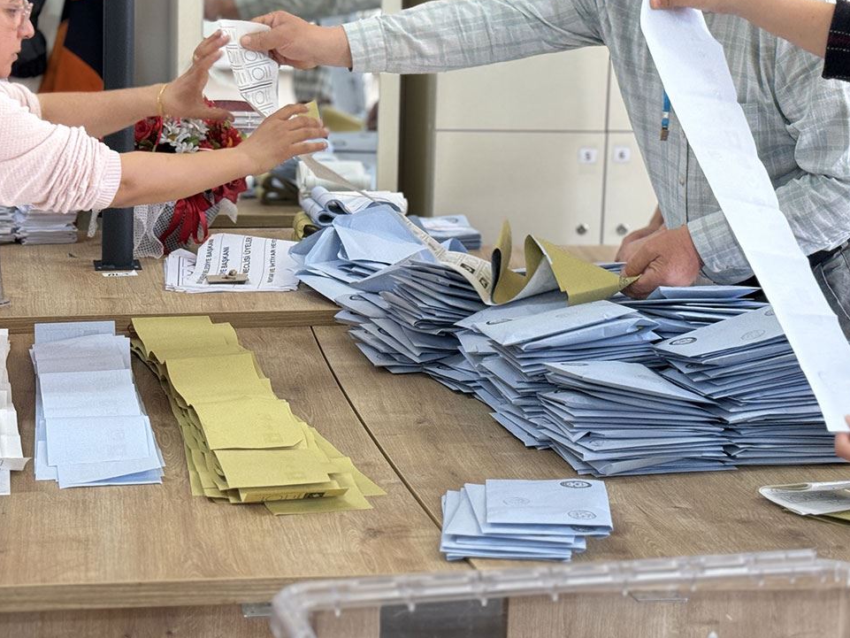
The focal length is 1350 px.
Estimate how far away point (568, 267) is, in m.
2.05
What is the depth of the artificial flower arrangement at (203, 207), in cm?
298.2
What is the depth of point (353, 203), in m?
3.04
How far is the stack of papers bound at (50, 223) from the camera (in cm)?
313.1
